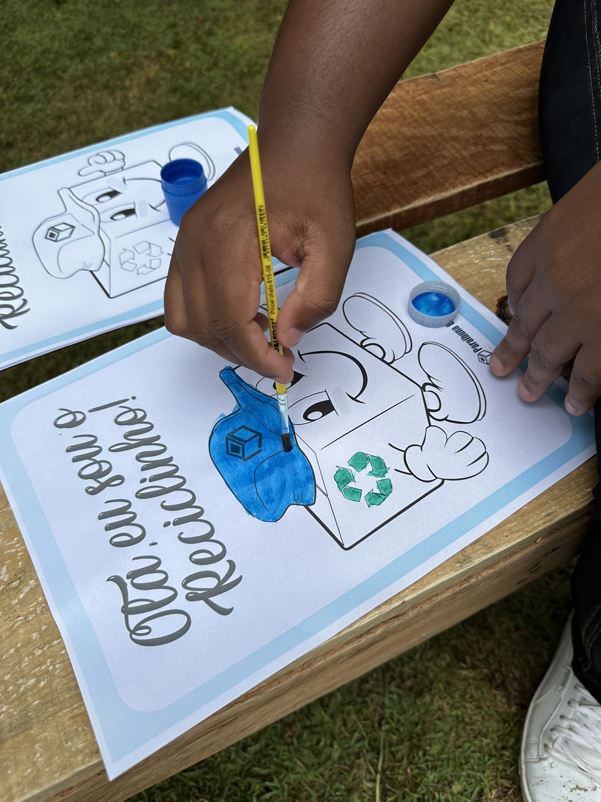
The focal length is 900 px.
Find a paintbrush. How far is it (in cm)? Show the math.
Location: (268, 277)
Edge pixels: (251, 125), (287, 450)
Apparent span = sqrt((287 - 251)^2 + (450 - 125)^2) = 327 px
Real span ≈ 15.5 cm
Distance from the camera = focal length * real span / apparent span = 900 * 15.5 / 327 = 42.7 cm
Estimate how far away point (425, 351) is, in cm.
51.1
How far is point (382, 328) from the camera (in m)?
0.522
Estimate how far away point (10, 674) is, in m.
0.415
